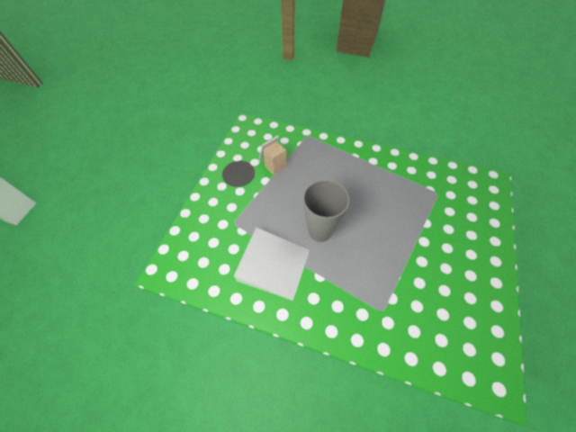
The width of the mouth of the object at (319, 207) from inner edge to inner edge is 8.7 cm.
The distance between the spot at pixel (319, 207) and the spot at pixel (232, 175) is 26.7 cm.
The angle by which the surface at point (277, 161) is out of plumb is 0°.
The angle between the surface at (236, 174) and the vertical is 90°.
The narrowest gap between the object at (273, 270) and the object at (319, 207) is 2.7 cm.
